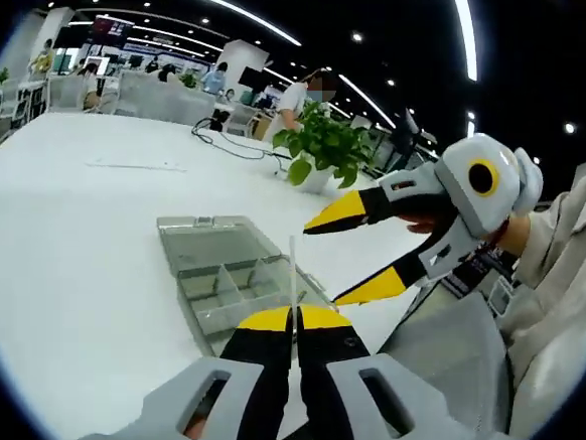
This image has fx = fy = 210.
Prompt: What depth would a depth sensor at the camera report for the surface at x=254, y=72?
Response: 3.17 metres

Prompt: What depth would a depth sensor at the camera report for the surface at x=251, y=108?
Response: 2.79 metres

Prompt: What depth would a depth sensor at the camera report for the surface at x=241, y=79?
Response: 3.12 metres

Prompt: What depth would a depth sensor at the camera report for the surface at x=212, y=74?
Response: 2.91 metres

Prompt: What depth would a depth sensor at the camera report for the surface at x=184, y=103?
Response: 0.91 metres

